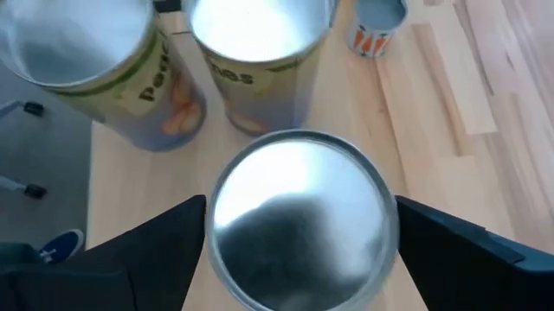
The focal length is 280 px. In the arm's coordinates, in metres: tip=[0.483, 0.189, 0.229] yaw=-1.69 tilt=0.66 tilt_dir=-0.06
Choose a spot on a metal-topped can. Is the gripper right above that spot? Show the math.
Metal-topped can: at (299, 215)
Going straight down, the gripper lands at: (303, 204)
Gap right in the image: about -0.002 m
Gap up in the image: about -0.005 m
Image right, in the arm's axes = (cos(yaw), sin(yaw)) = (cos(-1.69), sin(-1.69)) = (-0.119, -0.993)
Image up, in the arm's axes = (-sin(yaw), cos(yaw)) = (0.993, -0.119)
Move = gap right * image right + gap up * image up = -0.002 * (-0.119, -0.993) + (-0.005) * (0.993, -0.119) = (-0.005, 0.003) m
Target = tip + move = (0.483, 0.189) + (-0.005, 0.003) = (0.478, 0.192) m
Length of the move = sqrt((-0.005)^2 + 0.003^2) = 0.006 m
Lined up (within 0.02 m)? 0.006 < 0.02, so yes
